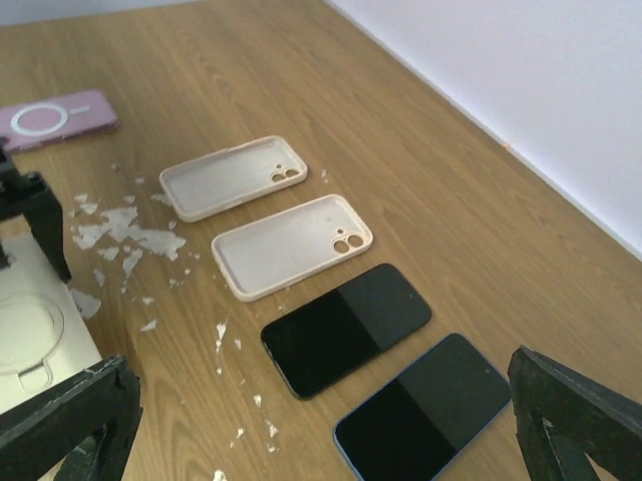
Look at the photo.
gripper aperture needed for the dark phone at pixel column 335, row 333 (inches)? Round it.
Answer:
3 in
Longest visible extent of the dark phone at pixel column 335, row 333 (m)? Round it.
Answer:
0.14 m
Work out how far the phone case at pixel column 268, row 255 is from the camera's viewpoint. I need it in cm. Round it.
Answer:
38 cm
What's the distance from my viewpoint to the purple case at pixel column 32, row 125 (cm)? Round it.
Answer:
43 cm
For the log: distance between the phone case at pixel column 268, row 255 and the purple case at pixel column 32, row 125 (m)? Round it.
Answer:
0.31 m
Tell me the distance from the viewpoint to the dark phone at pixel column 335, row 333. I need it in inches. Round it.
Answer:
13 in
